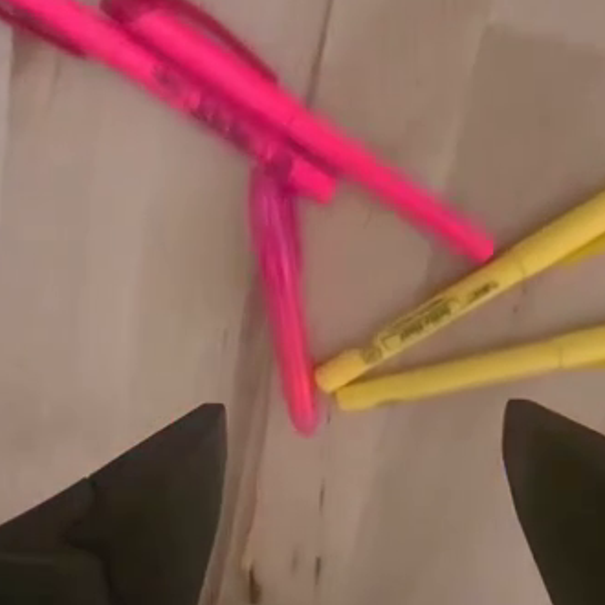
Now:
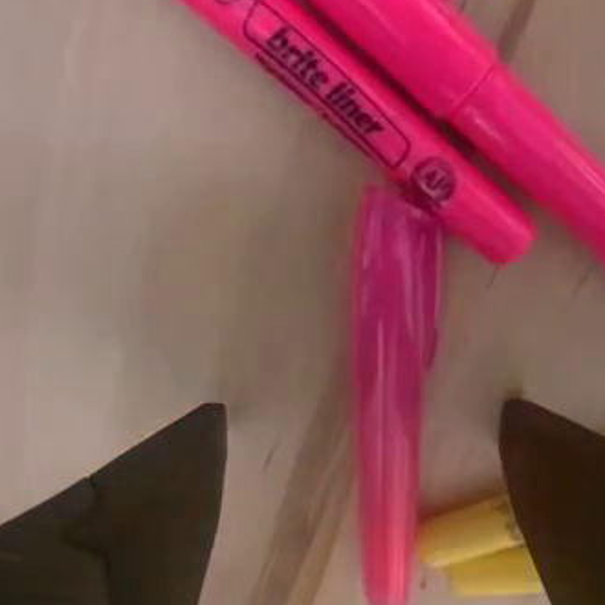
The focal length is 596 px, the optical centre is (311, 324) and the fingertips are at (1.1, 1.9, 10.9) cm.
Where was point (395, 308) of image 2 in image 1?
[276, 246]
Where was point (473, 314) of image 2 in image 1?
[320, 240]
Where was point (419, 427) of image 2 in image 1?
[302, 314]
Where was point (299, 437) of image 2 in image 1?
[239, 323]
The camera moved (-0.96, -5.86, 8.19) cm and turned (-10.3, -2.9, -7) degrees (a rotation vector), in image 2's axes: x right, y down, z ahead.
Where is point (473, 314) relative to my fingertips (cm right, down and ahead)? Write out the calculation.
In image 1: (320, 240)
Lens distortion: small
Without the rotation = (320, 240) rotated by (10.3, 2.9, 7) degrees = (369, 130)
Parallax in y = 130 - 314 = -184 px
Pixels from centre = 130 - 324 = -194 px
Depth = (focal length * move down - pixels from centre * move ahead) / parallax = (596 * (-5.86) - (-194) * 8.19) / (-184) = (-3492.56 - (-1588.86)) / (-184) = -1903.7 / (-184) = 10.3 cm
Right of the camera = (x - centre x) * depth / focal length = (473 - 311) * 10.3 / 596 = 2.8 cm
Down from the camera = (y - centre y) * depth / focal length = (314 - 324) * 10.3 / 596 = -0.2 cm
From the fingertips = (right, down, depth) - fingertips = (2.8, -0.2, 10.3) - (1.1, 1.9, 10.9) = (1.7, -2.1, -0.6) cm
Is that point where the fingertips would close? no
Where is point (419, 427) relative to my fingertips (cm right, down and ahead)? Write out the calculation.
In image 1: (302, 314)
Lens distortion: small
Without the rotation = (302, 314) rotated by (10.3, 2.9, 7) degrees = (340, 206)
Parallax in y = 206 - 427 = -221 px
Pixels from centre = 206 - 324 = -118 px
Depth = (focal length * move down - pixels from centre * move ahead) / parallax = (596 * (-5.86) - (-118) * 8.19) / (-221) = (-3492.56 - (-966.42)) / (-221) = -2526.14 / (-221) = 11.4 cm
Right of the camera = (x - centre x) * depth / focal length = (419 - 311) * 11.4 / 596 = 2.1 cm
Down from the camera = (y - centre y) * depth / focal length = (427 - 324) * 11.4 / 596 = 2.0 cm
From the fingertips = (right, down, depth) - fingertips = (2.1, 2.0, 11.4) - (1.1, 1.9, 10.9) = (1.0, 0.1, 0.5) cm
Is that point where the fingertips would close? yes
